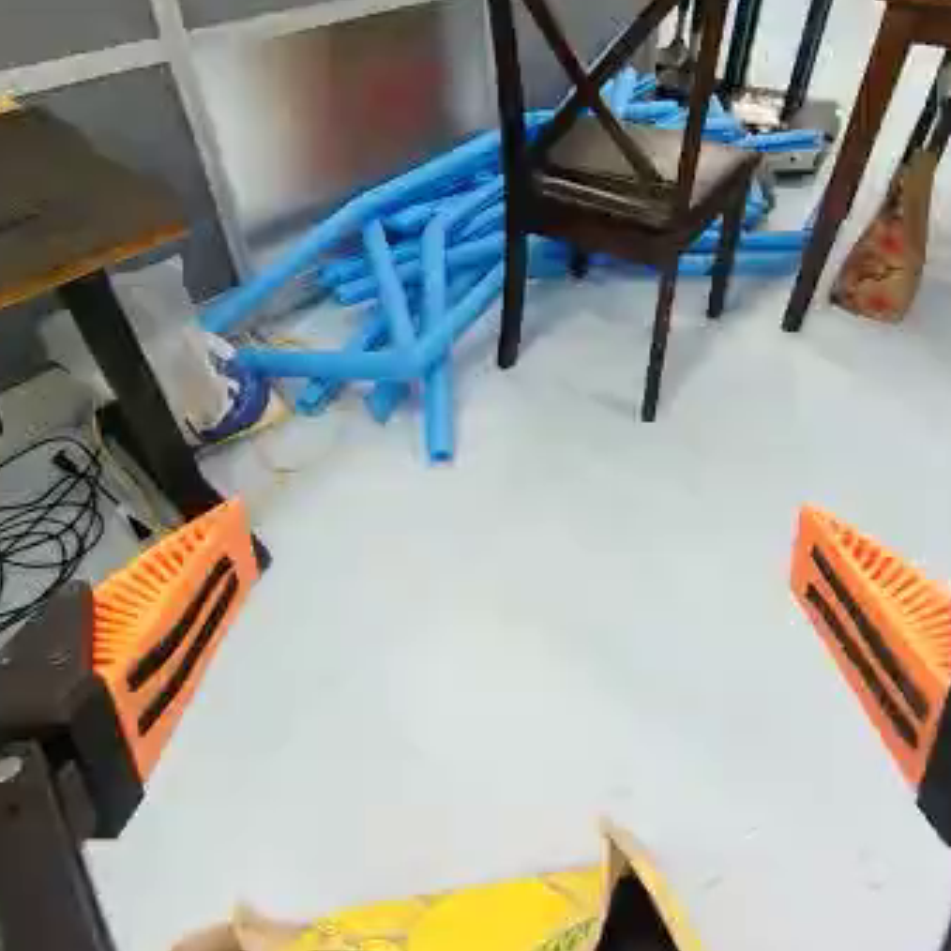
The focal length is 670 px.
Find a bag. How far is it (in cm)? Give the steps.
Location: (882, 271)
Edges: (864, 314), (938, 150)
Size in pixels = sqrt((938 - 864)^2 + (314 - 150)^2) = 180 px
Real size: about 48.2 cm
Distance = focal length * real size / size in pixels = 670 * 48.2 / 180 = 179.4 cm
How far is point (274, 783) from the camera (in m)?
0.904
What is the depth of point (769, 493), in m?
1.298
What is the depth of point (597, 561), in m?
1.179
